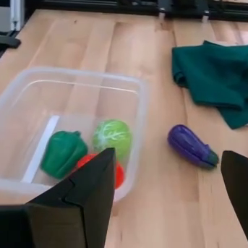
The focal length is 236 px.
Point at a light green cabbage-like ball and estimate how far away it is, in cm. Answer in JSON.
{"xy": [111, 138], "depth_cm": 26.9}
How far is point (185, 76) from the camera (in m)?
0.401
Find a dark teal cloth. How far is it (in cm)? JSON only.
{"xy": [227, 78], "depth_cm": 40.4}
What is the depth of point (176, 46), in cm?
49.7
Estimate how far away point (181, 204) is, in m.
0.271
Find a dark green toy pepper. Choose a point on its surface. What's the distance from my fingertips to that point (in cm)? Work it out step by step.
Where the fingertips would meet: pixel (168, 161), depth ≈ 10.9 cm
Dark green toy pepper: pixel (64, 153), depth ≈ 26.0 cm
Forward = object depth - fingertip depth = 26.0 - 10.9 = 15.1 cm
Right of the fingertips ≈ -10.0 cm
Down from the fingertips ≈ 1.8 cm
Straight-line distance = √(forward² + right² + down²) = √(15.1² + (-10.0)² + 1.8²) = 18.2 cm
